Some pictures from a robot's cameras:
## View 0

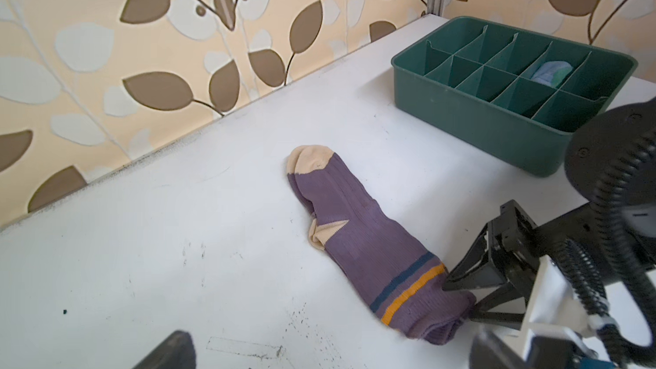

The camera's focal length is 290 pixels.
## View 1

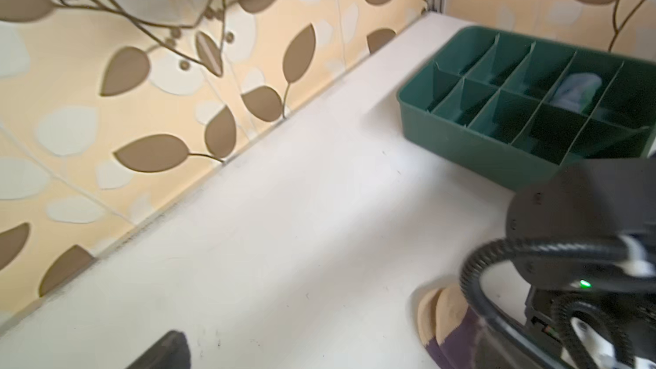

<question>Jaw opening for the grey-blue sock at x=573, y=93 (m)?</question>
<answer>approximately 0.051 metres</answer>
